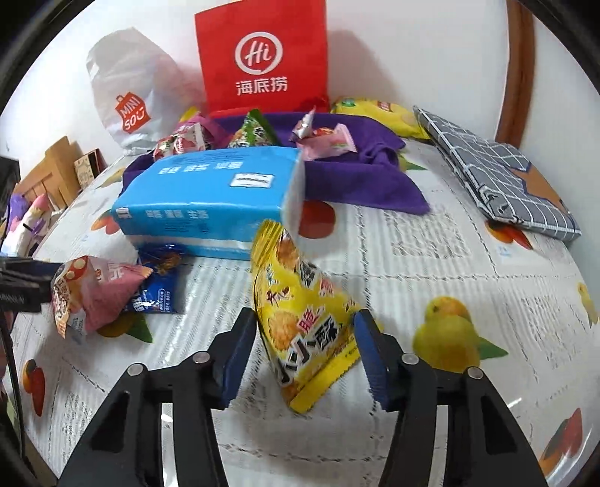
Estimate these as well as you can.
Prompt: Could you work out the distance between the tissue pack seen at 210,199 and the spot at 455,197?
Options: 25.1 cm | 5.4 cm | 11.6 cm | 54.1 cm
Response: 25.1 cm

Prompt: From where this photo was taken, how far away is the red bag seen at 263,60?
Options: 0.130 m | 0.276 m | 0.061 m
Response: 0.276 m

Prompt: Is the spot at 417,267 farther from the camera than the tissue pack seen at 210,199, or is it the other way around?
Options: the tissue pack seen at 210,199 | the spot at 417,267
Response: the spot at 417,267

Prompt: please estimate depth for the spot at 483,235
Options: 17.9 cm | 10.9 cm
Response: 17.9 cm

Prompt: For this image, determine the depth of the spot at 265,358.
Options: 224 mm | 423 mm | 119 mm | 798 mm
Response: 119 mm

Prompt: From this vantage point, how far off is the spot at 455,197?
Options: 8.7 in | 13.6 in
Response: 8.7 in

